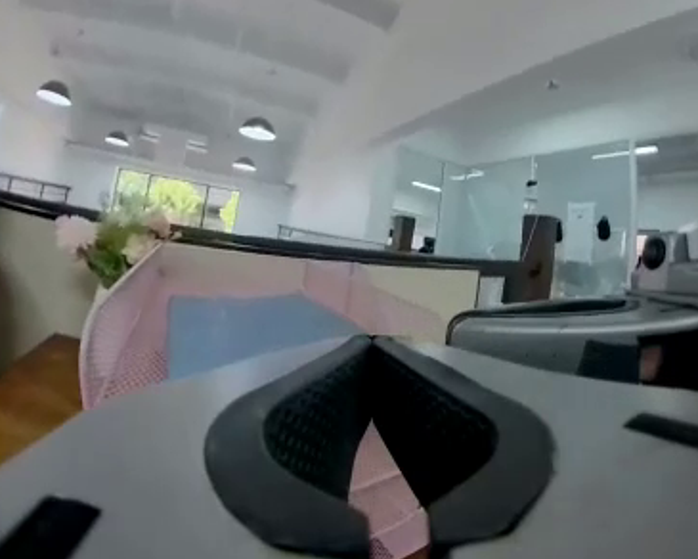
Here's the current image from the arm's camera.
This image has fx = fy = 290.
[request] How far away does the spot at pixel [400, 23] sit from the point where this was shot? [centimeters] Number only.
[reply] 234
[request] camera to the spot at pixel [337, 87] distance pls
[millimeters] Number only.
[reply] 3911
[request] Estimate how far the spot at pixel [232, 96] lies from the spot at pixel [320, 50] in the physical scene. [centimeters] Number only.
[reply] 215
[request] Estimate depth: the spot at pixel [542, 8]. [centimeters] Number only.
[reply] 102
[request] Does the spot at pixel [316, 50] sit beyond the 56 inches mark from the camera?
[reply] Yes.
